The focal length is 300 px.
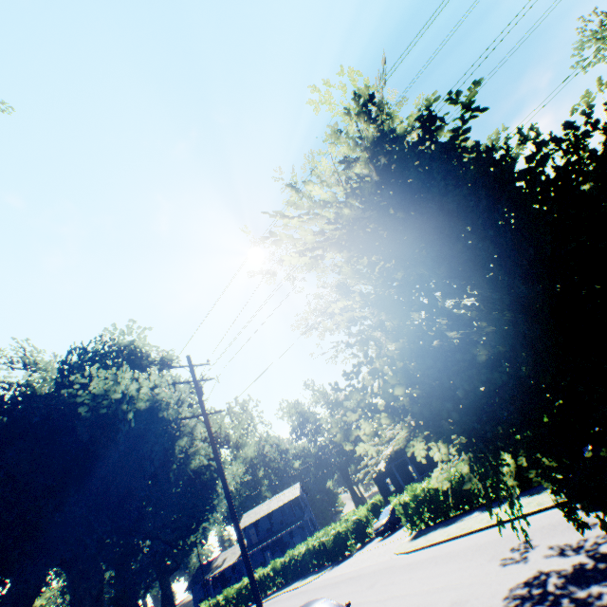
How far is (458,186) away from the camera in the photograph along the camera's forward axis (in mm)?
3236

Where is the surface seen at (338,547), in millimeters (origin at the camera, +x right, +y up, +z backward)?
(3171, -22368, -27797)

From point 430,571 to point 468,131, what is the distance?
52.6 ft

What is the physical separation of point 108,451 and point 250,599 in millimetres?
27178

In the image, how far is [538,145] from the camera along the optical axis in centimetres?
207

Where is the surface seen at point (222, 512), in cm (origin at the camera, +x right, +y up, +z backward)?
(-1957, -5047, -7325)

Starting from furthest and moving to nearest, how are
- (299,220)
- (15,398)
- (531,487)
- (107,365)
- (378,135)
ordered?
(107,365) → (15,398) → (531,487) → (378,135) → (299,220)

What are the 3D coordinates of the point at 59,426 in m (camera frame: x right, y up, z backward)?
(-14.45, -7.27, -17.95)

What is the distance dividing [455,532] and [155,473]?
2055cm

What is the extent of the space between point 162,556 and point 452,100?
276 feet

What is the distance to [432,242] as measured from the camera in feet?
8.81

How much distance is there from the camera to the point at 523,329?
285cm

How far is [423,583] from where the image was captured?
37.8ft

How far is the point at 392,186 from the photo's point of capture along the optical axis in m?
3.75

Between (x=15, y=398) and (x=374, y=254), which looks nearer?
(x=374, y=254)

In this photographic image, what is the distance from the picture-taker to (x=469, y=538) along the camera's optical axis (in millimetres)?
13508

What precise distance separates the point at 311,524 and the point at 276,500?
707cm

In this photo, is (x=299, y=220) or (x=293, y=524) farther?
(x=293, y=524)

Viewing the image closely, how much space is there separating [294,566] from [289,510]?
24627mm

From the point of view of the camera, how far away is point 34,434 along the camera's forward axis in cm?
1753

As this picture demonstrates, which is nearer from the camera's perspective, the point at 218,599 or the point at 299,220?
the point at 299,220

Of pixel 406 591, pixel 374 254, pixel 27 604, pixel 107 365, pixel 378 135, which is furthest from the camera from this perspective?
pixel 107 365

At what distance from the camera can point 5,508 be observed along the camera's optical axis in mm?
14977
